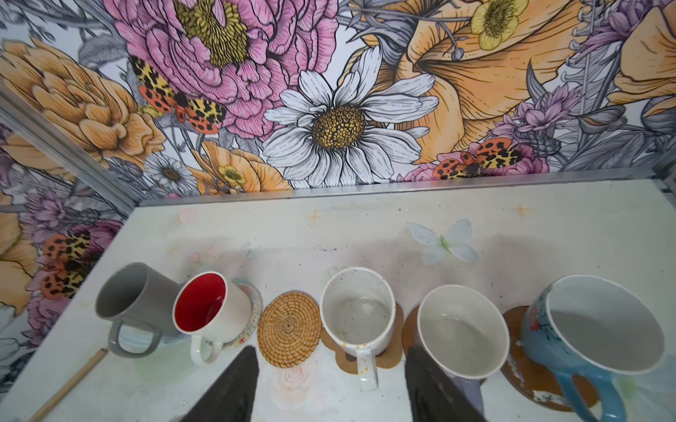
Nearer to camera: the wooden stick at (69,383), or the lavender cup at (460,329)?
The lavender cup

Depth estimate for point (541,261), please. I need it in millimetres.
Approx. 361 millimetres

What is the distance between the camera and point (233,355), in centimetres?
Approx. 38.0 centimetres

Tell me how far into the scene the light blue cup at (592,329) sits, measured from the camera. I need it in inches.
Approx. 10.2 inches

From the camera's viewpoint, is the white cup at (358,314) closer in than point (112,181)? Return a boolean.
True

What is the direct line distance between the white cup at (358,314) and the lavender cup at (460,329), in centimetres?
Approx. 13.9 centimetres

